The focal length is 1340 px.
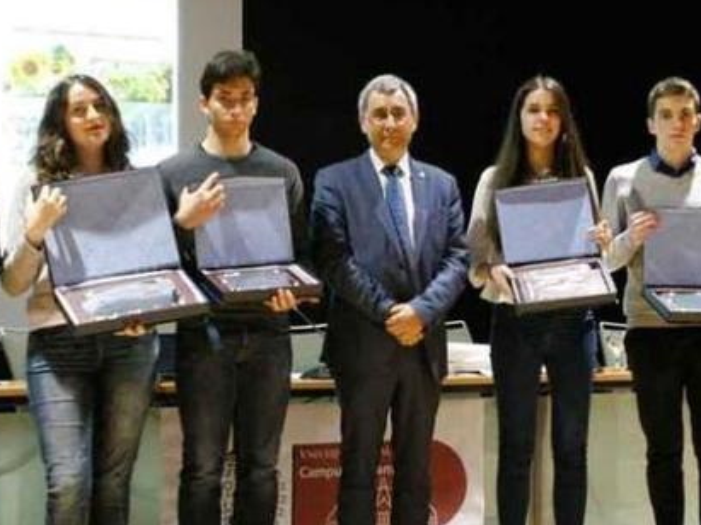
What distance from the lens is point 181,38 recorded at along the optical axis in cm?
626

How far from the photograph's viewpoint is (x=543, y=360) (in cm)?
381

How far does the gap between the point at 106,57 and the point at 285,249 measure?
2.89 m

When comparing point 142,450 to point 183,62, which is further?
point 183,62

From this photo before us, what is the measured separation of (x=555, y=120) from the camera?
381cm

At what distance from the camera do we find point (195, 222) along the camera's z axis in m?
3.38

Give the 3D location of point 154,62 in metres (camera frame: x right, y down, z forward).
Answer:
(-0.90, -0.92, 6.19)

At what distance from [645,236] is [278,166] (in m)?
1.08

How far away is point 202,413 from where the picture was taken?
11.3 ft

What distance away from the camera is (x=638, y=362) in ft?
12.9

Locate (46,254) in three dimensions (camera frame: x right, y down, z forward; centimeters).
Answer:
(-73, -2, 323)

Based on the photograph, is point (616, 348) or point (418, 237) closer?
point (418, 237)

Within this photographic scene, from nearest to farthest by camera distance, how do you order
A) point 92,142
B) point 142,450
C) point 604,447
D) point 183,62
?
1. point 92,142
2. point 142,450
3. point 604,447
4. point 183,62

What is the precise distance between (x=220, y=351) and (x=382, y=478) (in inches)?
45.3

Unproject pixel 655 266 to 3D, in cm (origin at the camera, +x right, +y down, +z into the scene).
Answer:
(87, 1, 384)

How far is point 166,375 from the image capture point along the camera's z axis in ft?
13.5

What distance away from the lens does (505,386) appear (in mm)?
3825

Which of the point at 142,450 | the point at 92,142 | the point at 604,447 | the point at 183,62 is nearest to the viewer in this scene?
the point at 92,142

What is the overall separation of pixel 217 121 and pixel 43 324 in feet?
2.31

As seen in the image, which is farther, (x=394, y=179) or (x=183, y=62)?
(x=183, y=62)

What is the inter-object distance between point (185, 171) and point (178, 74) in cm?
284

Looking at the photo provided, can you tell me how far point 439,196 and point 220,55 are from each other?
721mm

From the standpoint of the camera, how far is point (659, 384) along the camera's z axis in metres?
3.88
